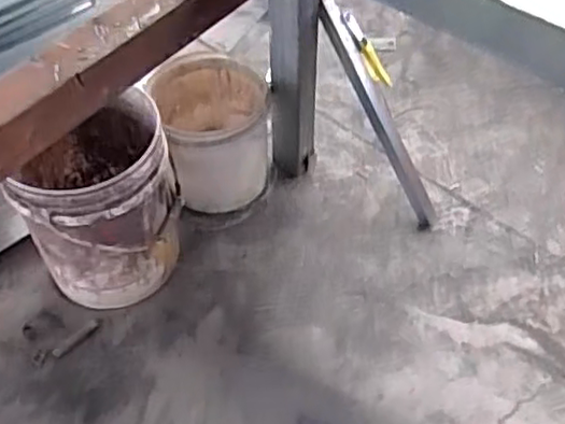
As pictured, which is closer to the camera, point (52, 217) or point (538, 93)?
point (52, 217)

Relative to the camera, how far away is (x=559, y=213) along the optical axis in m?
1.564

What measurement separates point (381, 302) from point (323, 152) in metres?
0.453

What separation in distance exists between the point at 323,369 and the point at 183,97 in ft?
2.279

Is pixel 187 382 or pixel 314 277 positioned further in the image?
pixel 314 277

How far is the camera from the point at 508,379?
4.416ft

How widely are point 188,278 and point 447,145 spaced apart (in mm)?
696

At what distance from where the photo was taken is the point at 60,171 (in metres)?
1.533

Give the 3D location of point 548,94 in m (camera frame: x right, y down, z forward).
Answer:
(0.644, -0.287, 1.756)

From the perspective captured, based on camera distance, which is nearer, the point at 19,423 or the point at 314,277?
the point at 19,423

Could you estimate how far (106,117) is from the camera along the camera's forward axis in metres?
1.447

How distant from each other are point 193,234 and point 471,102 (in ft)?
2.533

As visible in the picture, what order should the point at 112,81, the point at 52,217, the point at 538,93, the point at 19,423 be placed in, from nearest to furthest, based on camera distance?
the point at 112,81 → the point at 52,217 → the point at 19,423 → the point at 538,93

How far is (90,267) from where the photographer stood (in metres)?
1.363

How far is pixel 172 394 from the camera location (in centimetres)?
136.7

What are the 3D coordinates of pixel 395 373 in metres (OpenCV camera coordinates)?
(0.211, 0.301, 1.371)

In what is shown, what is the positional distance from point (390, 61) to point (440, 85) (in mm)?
167

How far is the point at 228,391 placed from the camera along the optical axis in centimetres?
136.3

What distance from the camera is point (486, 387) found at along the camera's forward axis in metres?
1.341

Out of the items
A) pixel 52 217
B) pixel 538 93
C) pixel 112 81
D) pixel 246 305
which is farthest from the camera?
pixel 538 93

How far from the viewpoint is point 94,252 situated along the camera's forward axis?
4.318ft

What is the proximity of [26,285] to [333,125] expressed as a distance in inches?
32.06

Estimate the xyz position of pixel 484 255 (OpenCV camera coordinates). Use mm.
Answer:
(424, 90, 1530)
